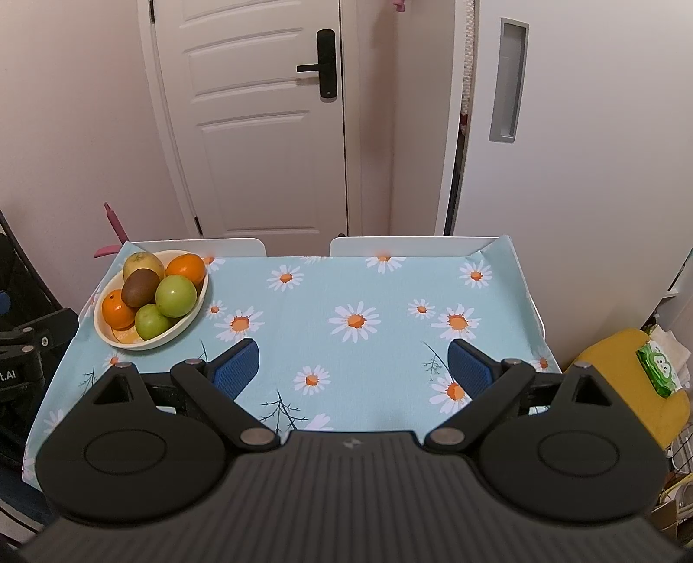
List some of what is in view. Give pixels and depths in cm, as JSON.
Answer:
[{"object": "cream bowl", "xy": [160, 340], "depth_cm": 35.2}, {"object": "table", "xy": [390, 299], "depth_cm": 44.7}, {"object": "kiwi", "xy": [140, 282], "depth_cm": 37.6}]

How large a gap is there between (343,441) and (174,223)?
5.266 ft

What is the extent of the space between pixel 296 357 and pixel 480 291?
0.918ft

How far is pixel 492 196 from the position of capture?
1.689 feet

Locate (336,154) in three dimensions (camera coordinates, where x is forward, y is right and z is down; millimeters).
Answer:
(1274, -60, -488)

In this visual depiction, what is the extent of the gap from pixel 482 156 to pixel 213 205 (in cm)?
131.6

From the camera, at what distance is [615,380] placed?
25.01 inches

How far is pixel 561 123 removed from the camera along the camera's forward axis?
0.410m

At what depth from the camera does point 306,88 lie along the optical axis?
1.087 meters

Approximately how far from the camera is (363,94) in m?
1.097

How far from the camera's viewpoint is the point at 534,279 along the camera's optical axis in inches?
25.35

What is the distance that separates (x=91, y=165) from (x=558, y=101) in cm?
128.6

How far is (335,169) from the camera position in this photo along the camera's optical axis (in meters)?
1.320

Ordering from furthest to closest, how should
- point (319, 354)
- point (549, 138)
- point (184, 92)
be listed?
point (184, 92)
point (549, 138)
point (319, 354)

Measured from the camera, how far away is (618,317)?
0.743 meters

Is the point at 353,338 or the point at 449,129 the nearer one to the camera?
the point at 353,338

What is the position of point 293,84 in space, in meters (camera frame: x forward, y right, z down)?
(1.073, -0.222, -0.719)
